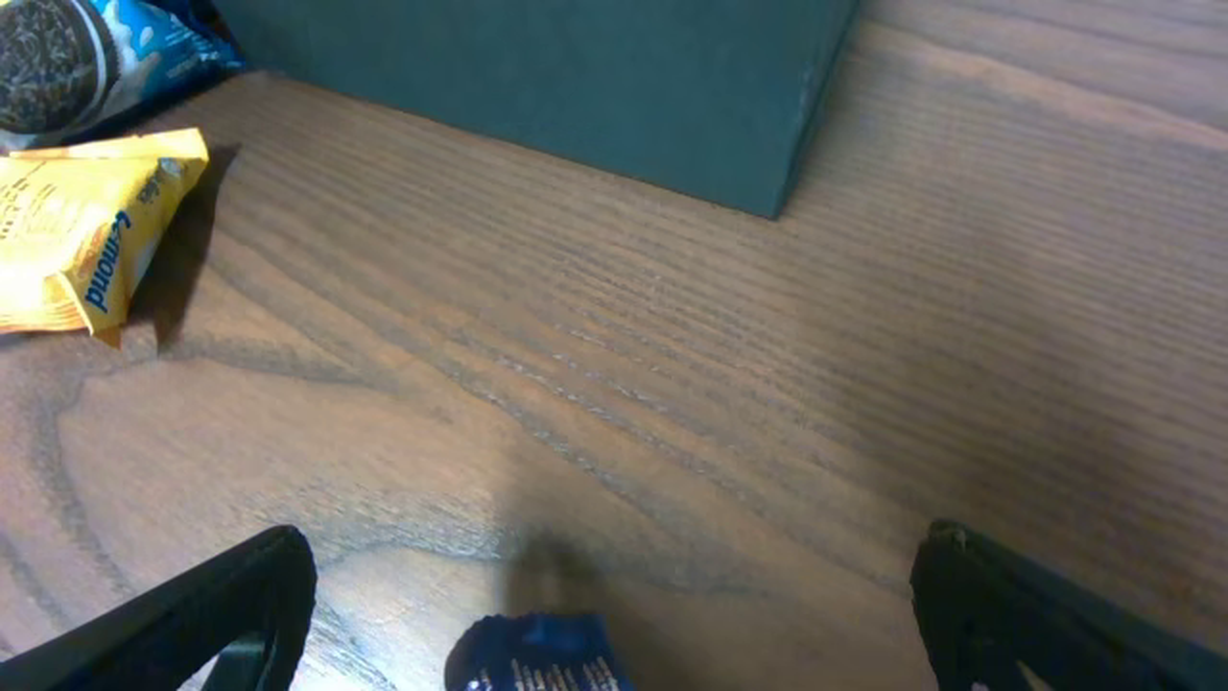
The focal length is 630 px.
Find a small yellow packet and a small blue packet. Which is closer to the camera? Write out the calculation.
Small yellow packet: at (91, 194), depth ≈ 17.6 cm
Small blue packet: at (534, 651), depth ≈ 11.8 cm
Depths: 11.8 < 17.6
Answer: small blue packet
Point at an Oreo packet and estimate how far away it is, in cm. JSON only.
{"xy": [100, 56], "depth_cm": 20.1}
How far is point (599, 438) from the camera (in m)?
0.159
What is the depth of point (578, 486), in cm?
15.3
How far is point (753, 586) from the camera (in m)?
0.140
